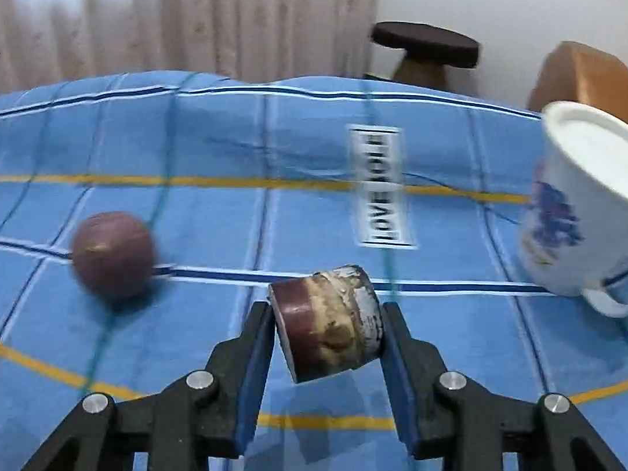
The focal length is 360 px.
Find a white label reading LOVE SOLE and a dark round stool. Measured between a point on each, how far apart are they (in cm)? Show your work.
White label reading LOVE SOLE: at (374, 149), depth ≈ 24.4 cm
Dark round stool: at (429, 47), depth ≈ 158.9 cm
Difference in the image plane ≈ 96.6 cm
Depth difference = 158.9 − 24.4 = 134.5 cm
Distance = √(difference in the image plane² + depth difference²) = √(96.6² + 134.5²) = 165.6 cm
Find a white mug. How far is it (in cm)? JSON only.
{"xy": [603, 183], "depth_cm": 13.2}
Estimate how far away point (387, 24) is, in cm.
179.1
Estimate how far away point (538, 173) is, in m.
0.177
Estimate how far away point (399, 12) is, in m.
2.017
